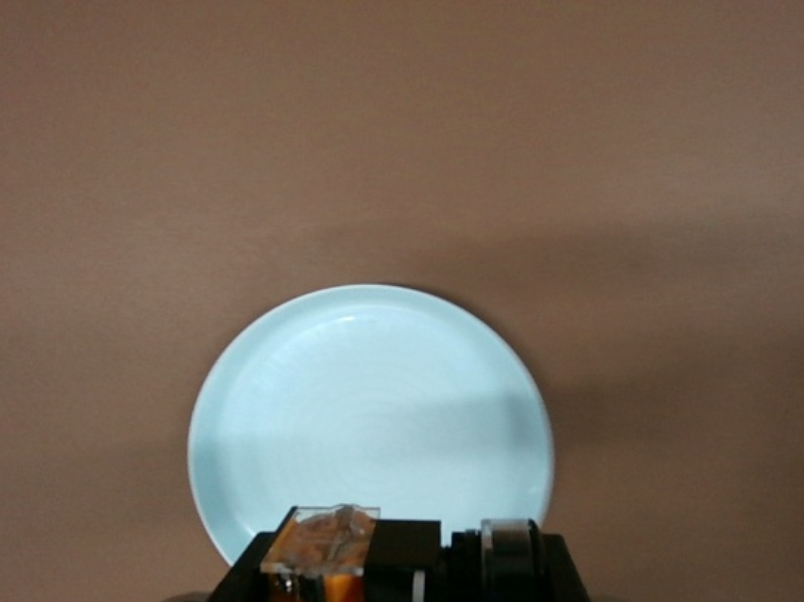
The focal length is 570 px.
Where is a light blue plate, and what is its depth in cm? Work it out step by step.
Location: (362, 394)
Opposite edges: (190, 433), (542, 400)
Span in the image = √((542 - 190)² + (433 - 400)²) = 354 px
Real span ≈ 17.9 cm
Distance = focal length × real span / span in the image = 570 × 17.9 / 354 = 28.8 cm
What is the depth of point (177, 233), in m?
0.289
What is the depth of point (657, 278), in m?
0.301
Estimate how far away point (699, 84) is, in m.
0.285
